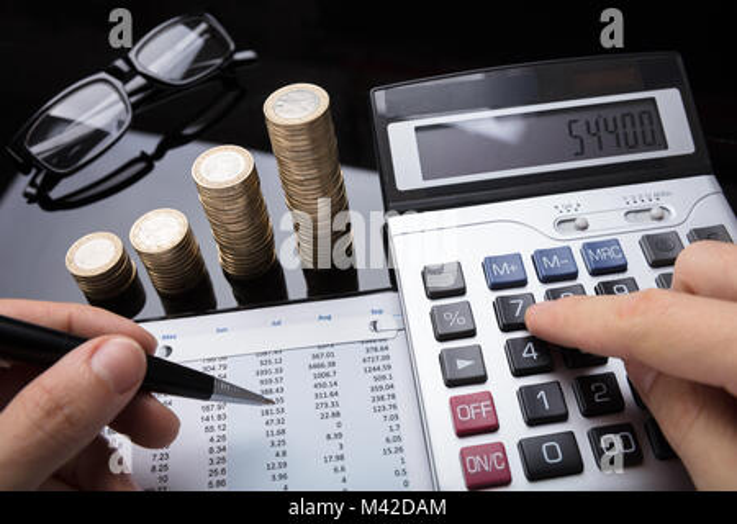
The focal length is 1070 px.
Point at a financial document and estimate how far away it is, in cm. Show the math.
Pixel: (308, 393)
Edges: (112, 436), (413, 387)
Span in pixels = √((413 - 112)² + (436 - 387)²) = 305 px
True span ≈ 12.0 cm
Distance from the camera = focal length × true span / span in pixels = 1070 × 12.0 / 305 = 42.1 cm
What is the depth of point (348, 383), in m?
0.425
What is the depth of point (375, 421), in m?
0.417
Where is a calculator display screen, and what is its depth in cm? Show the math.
Pixel: (539, 138)
Edges: (418, 151), (660, 121)
Span in pixels = √((660 - 418)² + (151 - 121)²) = 244 px
True span ≈ 10.5 cm
Distance from the camera = focal length × true span / span in pixels = 1070 × 10.5 / 244 = 46.0 cm
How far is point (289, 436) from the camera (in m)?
0.413
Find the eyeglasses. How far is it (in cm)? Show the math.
Pixel: (120, 95)
Edges: (18, 164), (225, 30)
Span in pixels = √((225 - 18)² + (164 - 30)²) = 247 px
True span ≈ 12.4 cm
Distance from the camera = focal length × true span / span in pixels = 1070 × 12.4 / 247 = 53.7 cm
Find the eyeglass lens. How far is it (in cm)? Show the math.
Pixel: (79, 126)
Edges: (35, 156), (120, 97)
Span in pixels = √((120 - 35)² + (156 - 97)²) = 103 px
True span ≈ 5.1 cm
Distance from the camera = focal length × true span / span in pixels = 1070 × 5.1 / 103 = 53.0 cm
